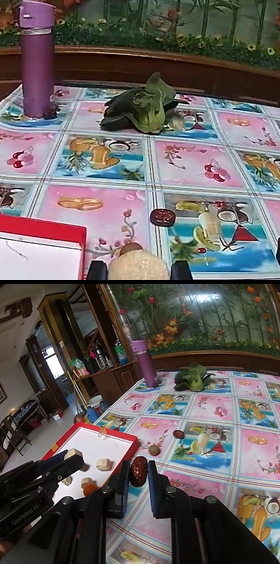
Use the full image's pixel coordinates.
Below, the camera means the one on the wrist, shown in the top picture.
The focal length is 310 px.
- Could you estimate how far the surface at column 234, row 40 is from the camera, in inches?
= 56.8
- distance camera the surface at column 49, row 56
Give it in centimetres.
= 53.1
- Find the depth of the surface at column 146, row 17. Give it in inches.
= 54.0
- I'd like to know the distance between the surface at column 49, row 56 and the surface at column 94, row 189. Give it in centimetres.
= 28.9
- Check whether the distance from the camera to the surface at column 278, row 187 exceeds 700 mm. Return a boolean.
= false
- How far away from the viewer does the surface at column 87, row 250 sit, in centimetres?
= 28.6
